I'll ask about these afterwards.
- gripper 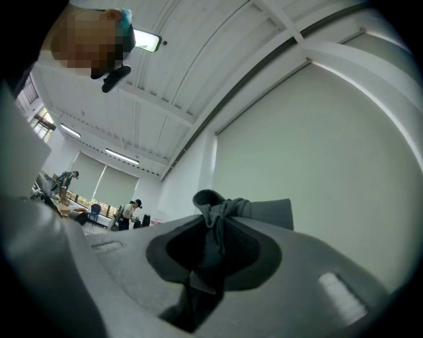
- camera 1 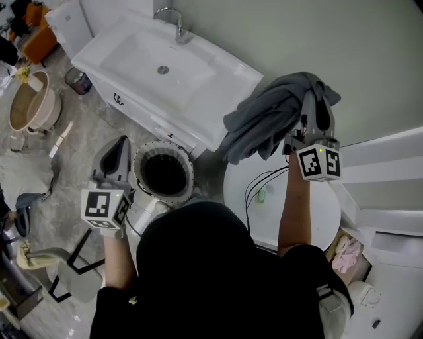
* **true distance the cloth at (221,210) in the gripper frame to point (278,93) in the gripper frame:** 1.33 m
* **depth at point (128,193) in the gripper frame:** 3.64 m
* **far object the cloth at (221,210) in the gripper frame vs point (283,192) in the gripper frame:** Point (283,192) in the gripper frame
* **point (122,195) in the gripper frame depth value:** 3.47 m
